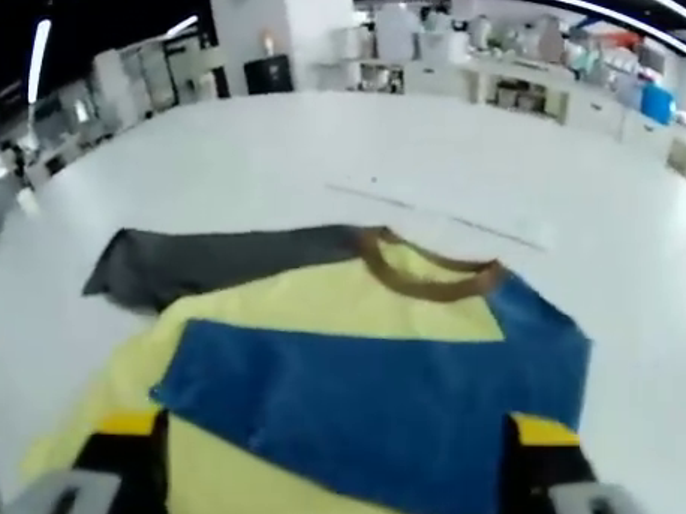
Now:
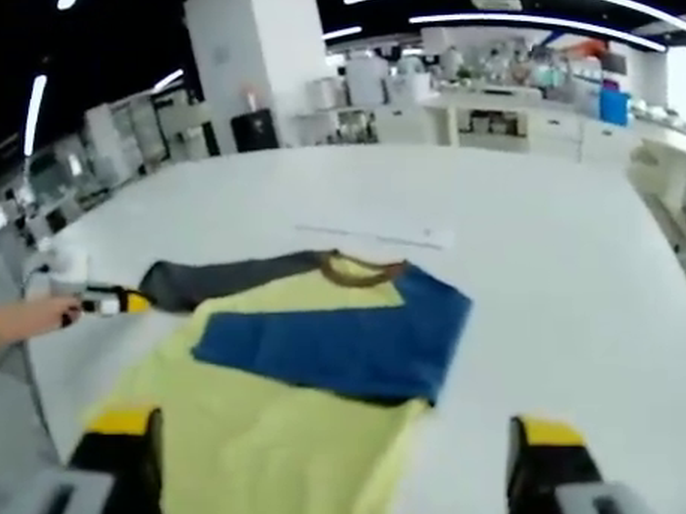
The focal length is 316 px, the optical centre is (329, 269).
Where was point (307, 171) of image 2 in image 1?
[334, 118]
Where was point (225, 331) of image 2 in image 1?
[207, 360]
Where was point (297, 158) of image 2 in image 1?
[318, 102]
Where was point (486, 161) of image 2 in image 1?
[550, 134]
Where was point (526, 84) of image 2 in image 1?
[560, 64]
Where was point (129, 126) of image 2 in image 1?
[139, 72]
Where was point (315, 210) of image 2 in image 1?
[348, 165]
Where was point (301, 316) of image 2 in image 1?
[337, 349]
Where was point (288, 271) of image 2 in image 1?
[312, 259]
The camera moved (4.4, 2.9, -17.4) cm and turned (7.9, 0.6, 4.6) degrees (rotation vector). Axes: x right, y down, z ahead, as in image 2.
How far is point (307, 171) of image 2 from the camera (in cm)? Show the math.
In image 1: (334, 118)
Lens distortion: too large to triangulate
Estimated depth ≈ 93.0 cm
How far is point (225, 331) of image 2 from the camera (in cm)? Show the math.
In image 1: (207, 360)
Lens distortion: too large to triangulate
Estimated depth ≈ 38.9 cm
